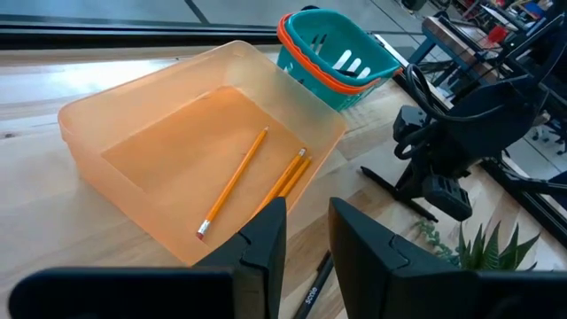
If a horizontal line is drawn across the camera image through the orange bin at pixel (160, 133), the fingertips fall below it.
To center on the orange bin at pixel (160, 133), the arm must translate left.
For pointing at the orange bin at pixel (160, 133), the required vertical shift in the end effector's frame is down.
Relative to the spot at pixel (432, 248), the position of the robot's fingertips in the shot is higher.
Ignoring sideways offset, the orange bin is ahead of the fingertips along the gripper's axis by 0.211 meters.
